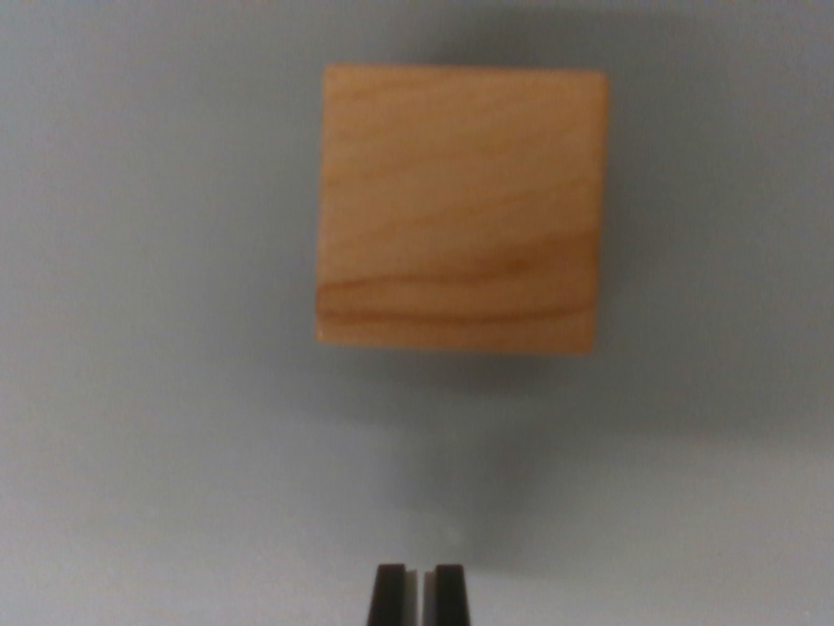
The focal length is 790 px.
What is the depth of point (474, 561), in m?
0.17
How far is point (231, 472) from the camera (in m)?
0.17
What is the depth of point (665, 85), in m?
0.16
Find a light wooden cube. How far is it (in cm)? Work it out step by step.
Position in the image: (464, 172)
Opposite edges: (457, 348), (466, 68)
Apparent span = sqrt((466 - 457)^2 + (348 - 68)^2) = 280 px
Actual span: about 4.3 cm
Distance from the camera = focal length * actual span / apparent span = 790 * 4.3 / 280 = 12.1 cm
